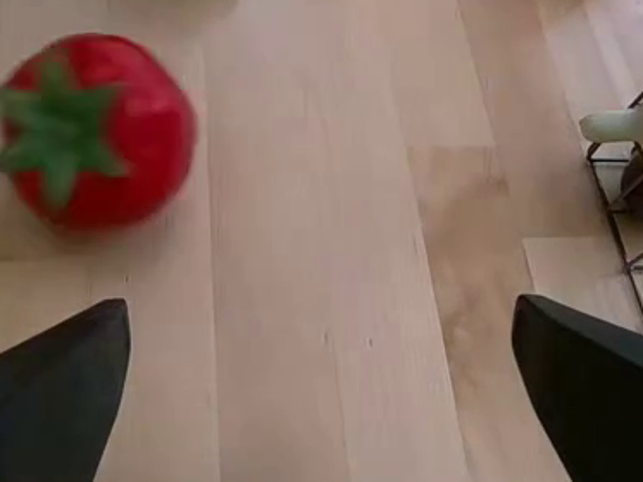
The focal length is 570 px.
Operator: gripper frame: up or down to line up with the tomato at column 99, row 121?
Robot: up
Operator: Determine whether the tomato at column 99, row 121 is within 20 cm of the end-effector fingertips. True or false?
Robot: true
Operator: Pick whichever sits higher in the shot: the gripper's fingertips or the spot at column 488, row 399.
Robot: the gripper's fingertips
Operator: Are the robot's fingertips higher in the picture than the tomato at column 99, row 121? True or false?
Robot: false
